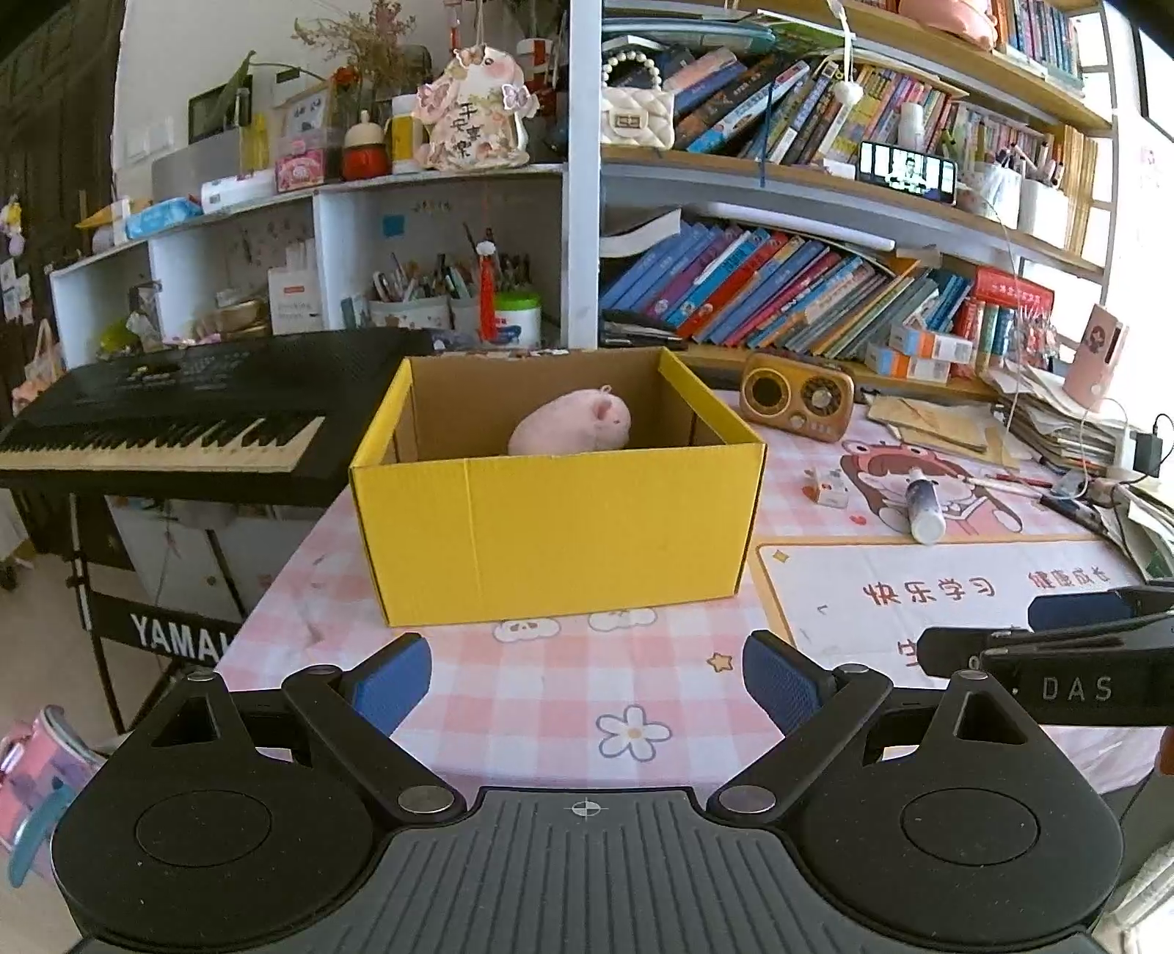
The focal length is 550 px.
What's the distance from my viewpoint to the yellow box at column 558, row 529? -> Roughly 31.5 cm
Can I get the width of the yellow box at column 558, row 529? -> Roughly 23.8 cm
